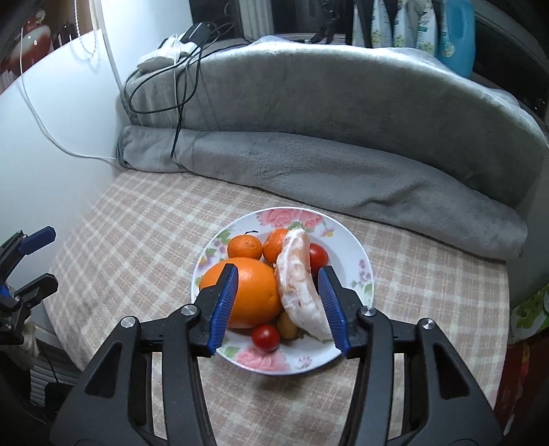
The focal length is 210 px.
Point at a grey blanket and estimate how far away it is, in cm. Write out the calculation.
Pixel: (353, 180)
Endpoints: (318, 206), (334, 141)
Span in the image = sqrt((334 - 318)**2 + (206 - 141)**2) = 67 px
Real span ~ 8.9 cm
Depth = focal length * real span / span in the image = 210 * 8.9 / 67 = 27.9 cm
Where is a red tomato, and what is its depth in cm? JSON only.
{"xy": [266, 336], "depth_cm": 15.4}
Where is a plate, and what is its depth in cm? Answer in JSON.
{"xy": [302, 355], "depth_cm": 15.0}
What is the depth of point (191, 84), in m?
0.28
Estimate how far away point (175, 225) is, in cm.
29.6
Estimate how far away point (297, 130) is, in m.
0.28
